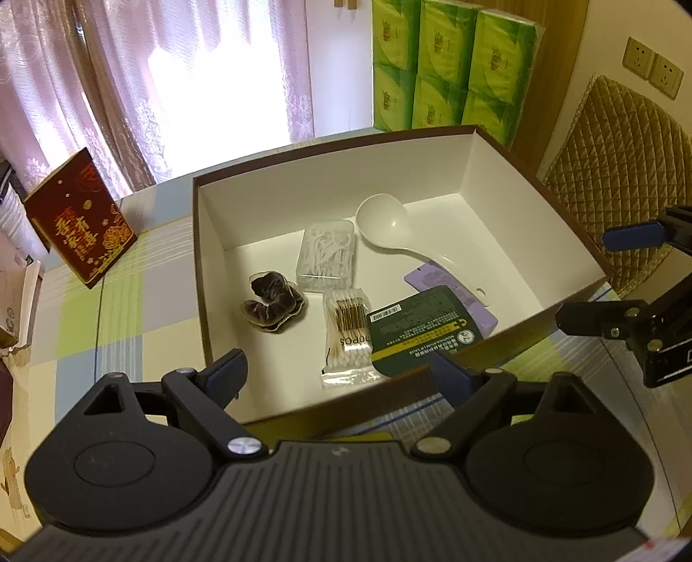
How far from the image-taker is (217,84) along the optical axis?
3.439 feet

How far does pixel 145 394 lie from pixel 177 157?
55.15 inches

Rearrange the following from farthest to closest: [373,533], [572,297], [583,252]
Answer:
1. [583,252]
2. [572,297]
3. [373,533]

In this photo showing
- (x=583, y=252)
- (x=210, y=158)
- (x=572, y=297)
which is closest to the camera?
(x=572, y=297)

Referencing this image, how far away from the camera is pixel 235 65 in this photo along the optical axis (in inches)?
39.84

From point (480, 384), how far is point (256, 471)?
81 mm

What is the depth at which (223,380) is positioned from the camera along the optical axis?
11.2 centimetres

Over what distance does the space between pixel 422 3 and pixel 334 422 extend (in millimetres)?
520

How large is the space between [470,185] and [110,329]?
1.662ft

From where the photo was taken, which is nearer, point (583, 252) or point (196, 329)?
point (583, 252)

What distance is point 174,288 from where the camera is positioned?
1.158 feet

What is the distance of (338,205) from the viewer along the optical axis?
385 mm

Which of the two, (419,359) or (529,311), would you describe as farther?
(529,311)

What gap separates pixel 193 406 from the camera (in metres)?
0.072

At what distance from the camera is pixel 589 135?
58.5 cm

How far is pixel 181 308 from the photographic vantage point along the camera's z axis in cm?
33.7

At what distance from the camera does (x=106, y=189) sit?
1.040ft

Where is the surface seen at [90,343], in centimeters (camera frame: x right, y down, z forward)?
(-30.8, 8.5, 30.3)

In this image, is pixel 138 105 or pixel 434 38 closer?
pixel 434 38

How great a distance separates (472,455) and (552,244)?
0.320m

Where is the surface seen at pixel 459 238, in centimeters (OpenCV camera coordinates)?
(15.4, -4.6, 39.2)

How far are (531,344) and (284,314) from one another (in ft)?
0.853

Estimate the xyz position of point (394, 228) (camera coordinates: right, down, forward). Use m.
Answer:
(0.066, -0.056, 0.384)
